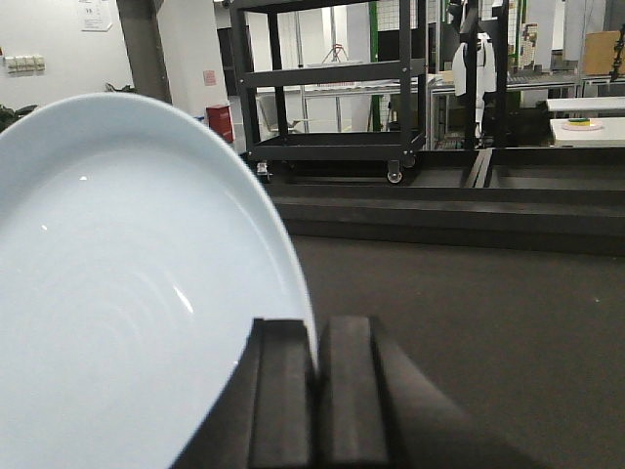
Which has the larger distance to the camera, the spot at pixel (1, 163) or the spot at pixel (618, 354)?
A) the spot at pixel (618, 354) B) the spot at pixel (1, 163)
A)
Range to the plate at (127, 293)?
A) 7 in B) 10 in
A)
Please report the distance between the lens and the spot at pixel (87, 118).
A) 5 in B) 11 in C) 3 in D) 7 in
D)
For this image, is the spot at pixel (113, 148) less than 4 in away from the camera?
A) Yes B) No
B)
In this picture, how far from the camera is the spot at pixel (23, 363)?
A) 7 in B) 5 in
A)
